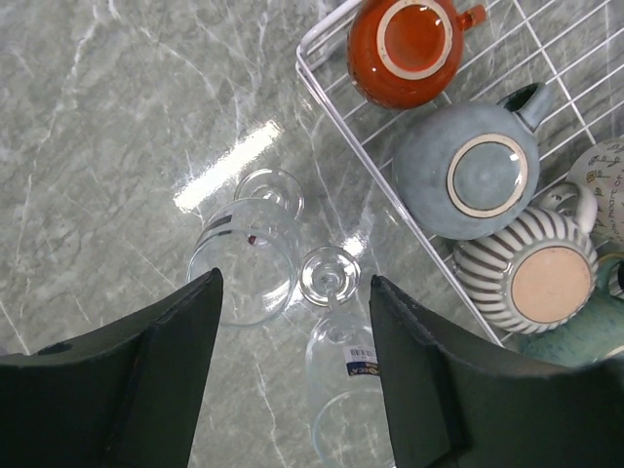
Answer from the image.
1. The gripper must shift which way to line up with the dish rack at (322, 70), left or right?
With the gripper as reference, the dish rack at (322, 70) sits to the right.
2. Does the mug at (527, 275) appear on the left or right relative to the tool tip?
The side of the gripper that the mug at (527, 275) is on is the right.
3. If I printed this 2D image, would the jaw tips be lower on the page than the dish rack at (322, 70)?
Yes.
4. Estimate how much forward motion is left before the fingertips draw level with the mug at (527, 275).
The along-axis distance from the fingertips to the mug at (527, 275) works out to 2.8 in.
